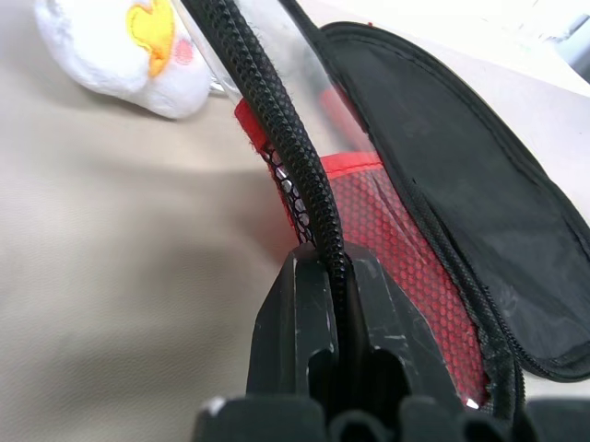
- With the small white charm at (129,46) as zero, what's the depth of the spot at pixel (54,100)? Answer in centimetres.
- 2.3 centimeters
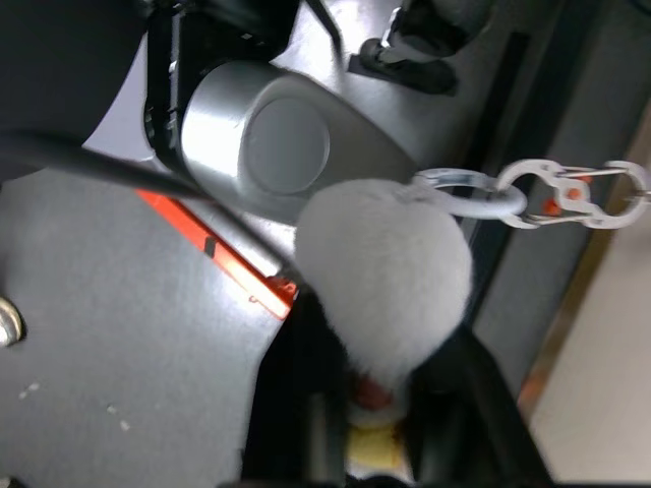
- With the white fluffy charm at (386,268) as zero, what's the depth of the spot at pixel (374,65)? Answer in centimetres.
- 73.8 centimeters
